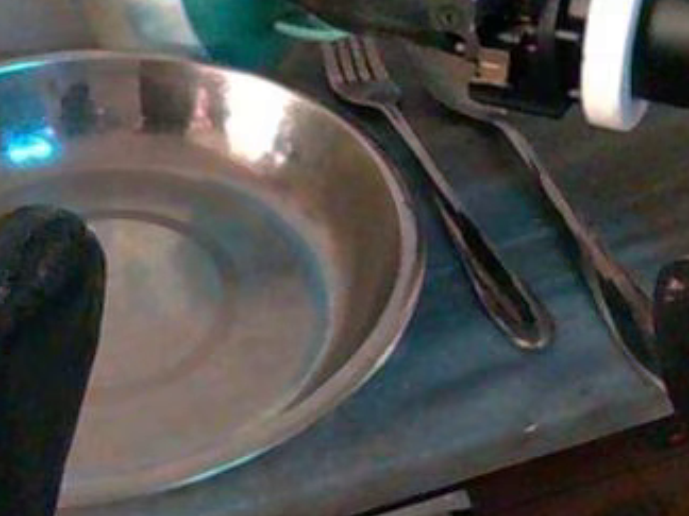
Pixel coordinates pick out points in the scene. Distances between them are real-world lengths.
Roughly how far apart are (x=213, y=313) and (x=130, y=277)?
26 millimetres

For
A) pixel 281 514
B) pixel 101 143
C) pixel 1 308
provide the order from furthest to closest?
pixel 101 143, pixel 281 514, pixel 1 308

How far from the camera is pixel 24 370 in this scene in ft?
0.245

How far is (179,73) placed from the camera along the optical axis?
254 millimetres

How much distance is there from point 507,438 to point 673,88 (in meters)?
0.090

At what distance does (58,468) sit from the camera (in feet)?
0.281

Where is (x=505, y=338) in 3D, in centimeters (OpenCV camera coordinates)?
(4.1, 2.0, 22.4)

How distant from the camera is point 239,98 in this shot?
0.822 feet

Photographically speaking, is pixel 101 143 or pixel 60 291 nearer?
pixel 60 291

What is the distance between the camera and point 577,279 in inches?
9.56

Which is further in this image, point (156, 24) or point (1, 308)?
point (156, 24)

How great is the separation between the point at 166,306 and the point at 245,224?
34 mm

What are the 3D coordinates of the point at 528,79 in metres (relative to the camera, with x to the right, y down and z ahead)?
(0.045, -0.044, 0.211)

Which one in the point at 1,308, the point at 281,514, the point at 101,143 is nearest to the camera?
the point at 1,308

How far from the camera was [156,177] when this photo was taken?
252mm

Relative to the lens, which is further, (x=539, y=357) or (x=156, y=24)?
(x=156, y=24)

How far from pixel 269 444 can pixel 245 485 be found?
2.4 cm

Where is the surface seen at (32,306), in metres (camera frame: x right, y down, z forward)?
(-0.028, 0.004, 0.077)

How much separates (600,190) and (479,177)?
3.9 cm

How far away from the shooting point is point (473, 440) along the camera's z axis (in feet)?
0.664

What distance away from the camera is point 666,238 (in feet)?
0.850

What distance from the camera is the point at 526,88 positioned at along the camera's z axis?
21.4cm

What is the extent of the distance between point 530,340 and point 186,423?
8.9 cm
